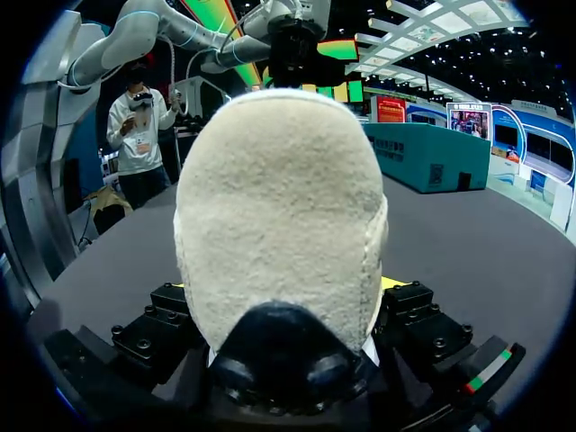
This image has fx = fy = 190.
Q1. What's the depth of the spot at pixel <405, 77> in this frame?
A1. Around 15.8 feet

Q2. how far away is the spot at pixel <149, 120> from the camera in this shot
A2. Around 2.9 feet

Q3. So how far away from us is the spot at pixel <134, 148> in this picture?
A3. Around 2.8 feet

Q4. Please estimate how far the spot at pixel <390, 83> lies from the spot at pixel <386, 68>.
A4. Around 1.9 feet

Q5. Is it the spot at pixel <395, 104> or the spot at pixel <433, 169> that's closer to the camera?
A5. The spot at pixel <433, 169>

Q6. Could you work out the distance between the spot at pixel <149, 120> and the spot at pixel <395, 104>?
A6. Around 23.0 feet

Q7. Report the depth value at the spot at pixel <386, 68>.
A7. Around 15.8 feet

